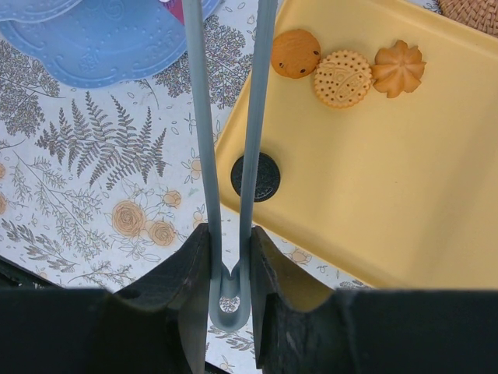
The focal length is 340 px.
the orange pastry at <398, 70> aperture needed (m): 0.04
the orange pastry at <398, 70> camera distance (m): 0.27
